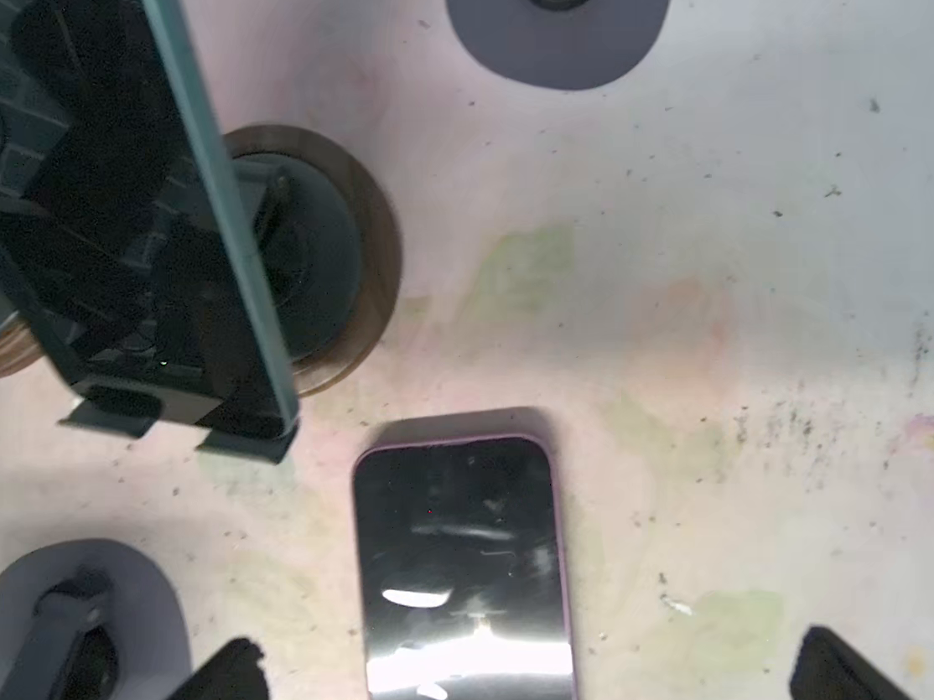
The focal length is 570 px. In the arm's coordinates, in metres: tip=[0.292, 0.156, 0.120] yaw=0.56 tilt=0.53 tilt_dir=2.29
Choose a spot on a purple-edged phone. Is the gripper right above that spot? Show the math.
Purple-edged phone: pixel (468, 597)
Where the gripper would land: (542, 514)
Error right in the image ≈ -0.026 m
Error up in the image ≈ -0.026 m
Image right, in the arm's axes = (cos(yaw), sin(yaw)) = (cos(0.56), sin(0.56)) = (0.847, 0.531)
Image up, in the arm's axes = (-sin(yaw), cos(yaw)) = (-0.531, 0.847)
Move = error right × image right + error up × image up = -0.026 × (0.847, 0.531) + (-0.026) × (-0.531, 0.847) = (-0.008, -0.036) m
Target = tip + move = (0.292, 0.156) + (-0.008, -0.036) = (0.284, 0.120) m
Length of the move = √((-0.008)² + (-0.036)²) = 0.037 m
Lined up (within 0.02 m)? 0.037 ≥ 0.02, so no
